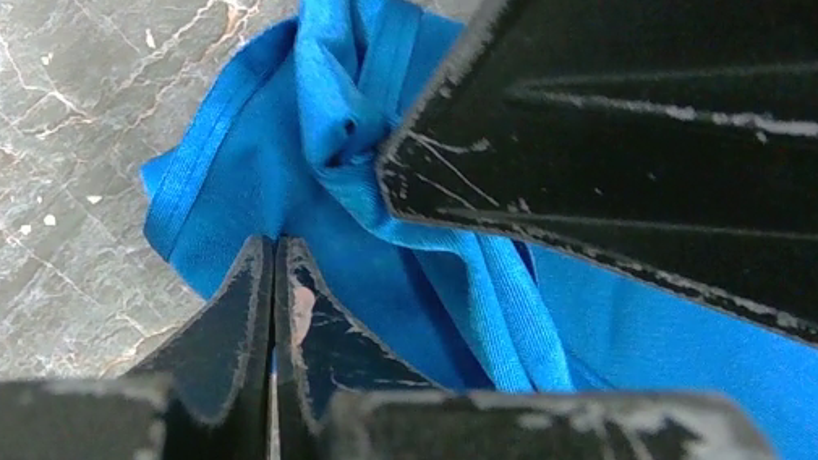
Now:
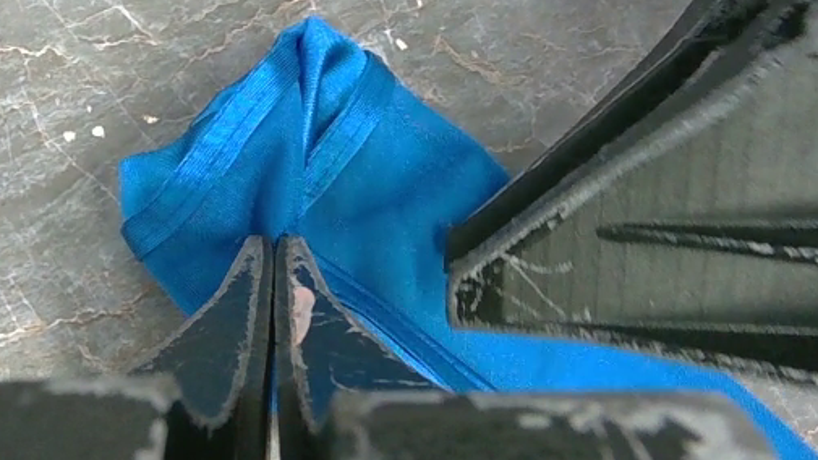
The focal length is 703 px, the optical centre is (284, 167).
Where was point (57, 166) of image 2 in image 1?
[19, 259]
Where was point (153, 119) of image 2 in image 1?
[96, 198]
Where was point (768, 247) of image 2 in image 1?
moved
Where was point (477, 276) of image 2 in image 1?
moved
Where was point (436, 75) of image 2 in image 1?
hidden
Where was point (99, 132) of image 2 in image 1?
[50, 220]
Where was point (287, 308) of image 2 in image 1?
on the gripper
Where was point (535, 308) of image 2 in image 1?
moved
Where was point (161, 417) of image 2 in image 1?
on the gripper
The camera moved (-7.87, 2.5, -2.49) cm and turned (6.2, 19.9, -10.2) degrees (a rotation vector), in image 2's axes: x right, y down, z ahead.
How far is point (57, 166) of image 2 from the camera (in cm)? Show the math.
Match in image 1: (19, 259)
Lens distortion: small
Without the rotation = (19, 259) rotated by (-6.2, -19.9, 10.2) degrees = (-351, 283)
Parallax in x = -351 - 57 = -408 px
Pixels from centre = -351 - 284 = -635 px
Depth = (focal length * move right - pixels from centre * move ahead) / parallax = (703 * (-7.87) - (-635) * (-2.49)) / (-408) = (-5532.61 - 1581.15) / (-408) = -7113.76 / (-408) = 17.4 cm
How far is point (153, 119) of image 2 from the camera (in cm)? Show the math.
Match in image 1: (96, 198)
Lens distortion: small
Without the rotation = (96, 198) rotated by (-6.2, -19.9, 10.2) degrees = (-219, 223)
Parallax in x = -219 - 153 = -372 px
Pixels from centre = -219 - 284 = -503 px
Depth = (focal length * move right - pixels from centre * move ahead) / parallax = (703 * (-7.87) - (-503) * (-2.49)) / (-372) = (-5532.61 - 1252.47) / (-372) = -6785.08 / (-372) = 18.2 cm
